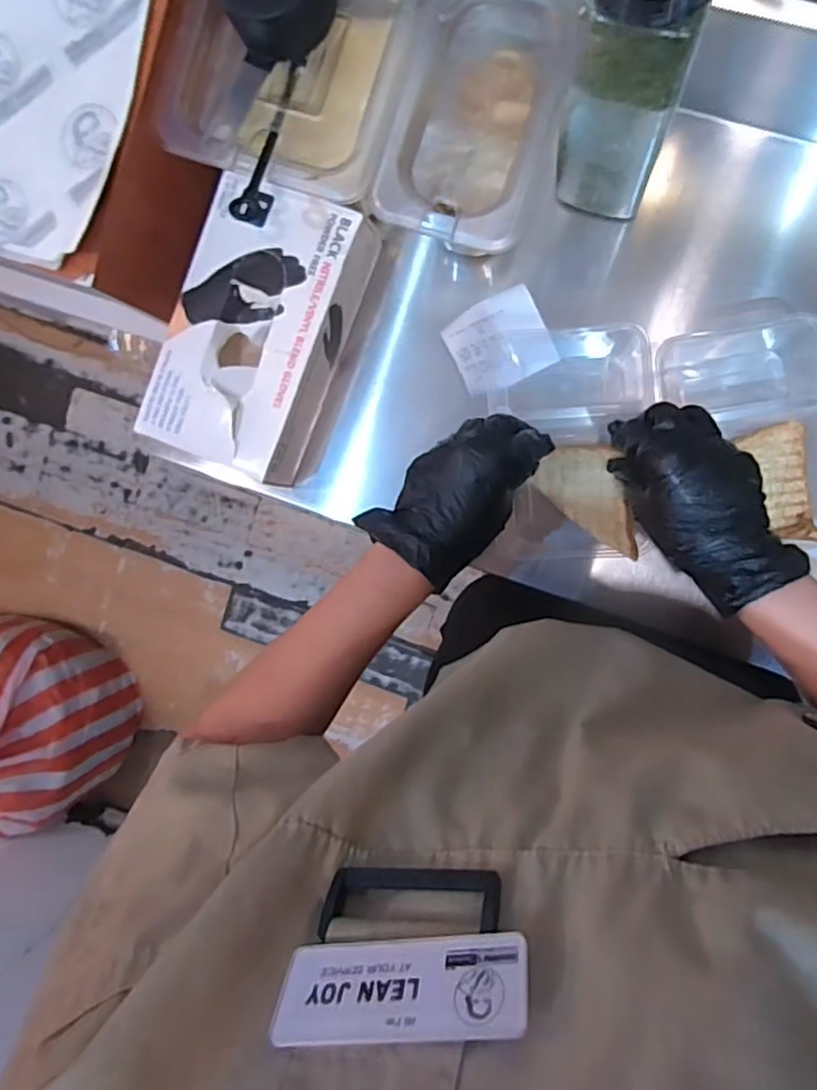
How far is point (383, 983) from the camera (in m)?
0.180
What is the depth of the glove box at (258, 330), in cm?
48.2
